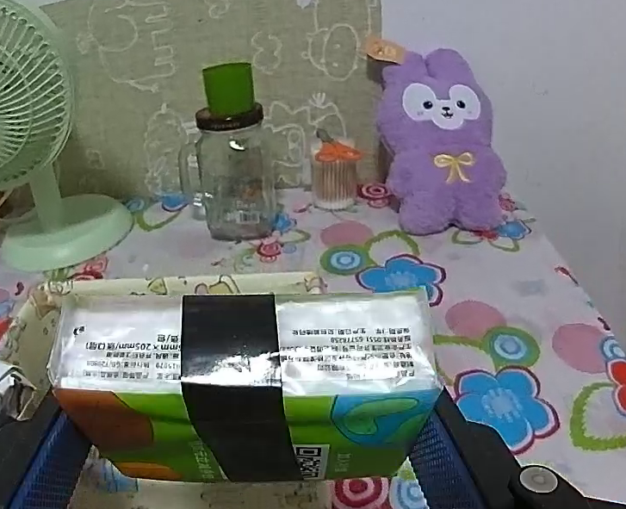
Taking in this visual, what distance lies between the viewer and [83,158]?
26.71 inches

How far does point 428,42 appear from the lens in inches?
24.35

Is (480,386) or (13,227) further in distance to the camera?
(13,227)

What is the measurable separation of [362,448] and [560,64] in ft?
2.249

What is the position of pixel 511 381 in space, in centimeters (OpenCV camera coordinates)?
(15.2, 9.5, 37.4)

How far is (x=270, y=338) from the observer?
0.310 ft

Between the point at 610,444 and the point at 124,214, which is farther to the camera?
the point at 124,214

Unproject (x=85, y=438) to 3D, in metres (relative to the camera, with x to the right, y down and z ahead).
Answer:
(-0.048, 0.040, 0.102)

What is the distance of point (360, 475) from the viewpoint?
117 millimetres

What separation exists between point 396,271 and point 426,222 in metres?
0.083

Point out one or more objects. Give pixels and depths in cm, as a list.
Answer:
- green tissue pack (243,379): 9.0 cm

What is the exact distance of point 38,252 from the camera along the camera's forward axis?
21.82 inches

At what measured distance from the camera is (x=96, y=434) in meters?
0.100

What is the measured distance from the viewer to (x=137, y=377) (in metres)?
0.090

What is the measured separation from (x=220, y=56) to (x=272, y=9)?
0.288ft

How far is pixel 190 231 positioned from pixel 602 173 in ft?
1.957

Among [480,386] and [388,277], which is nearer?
[480,386]

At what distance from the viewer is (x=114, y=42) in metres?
0.604
